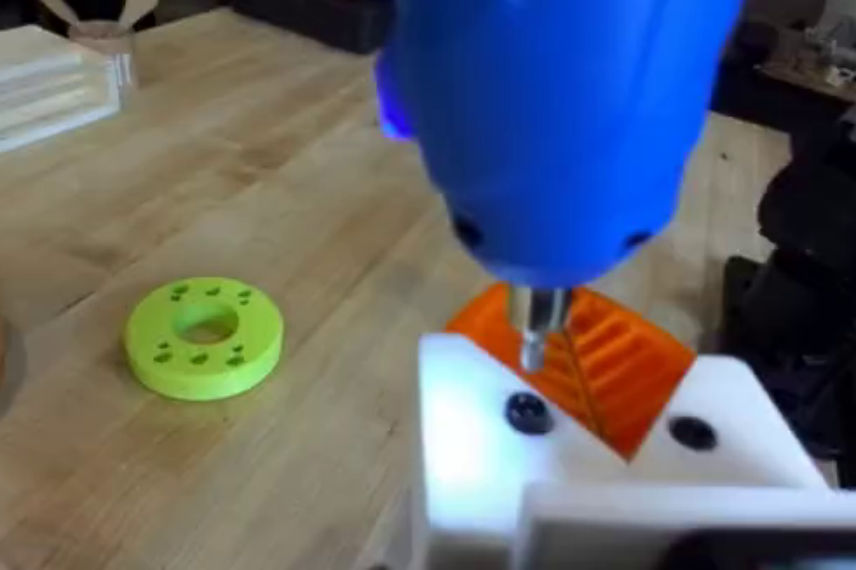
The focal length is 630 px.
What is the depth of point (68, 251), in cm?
43.3
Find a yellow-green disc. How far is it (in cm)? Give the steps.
Position in the image: (203, 335)
Endpoints: (124, 339), (281, 339)
Size in the image = 281 − 124 = 157 px
Physical size ≈ 8.6 cm
Depth = focal length × physical size / size in the image = 630 × 8.6 / 157 = 34.5 cm
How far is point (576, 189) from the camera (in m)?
0.08
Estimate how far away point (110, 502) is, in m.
0.29
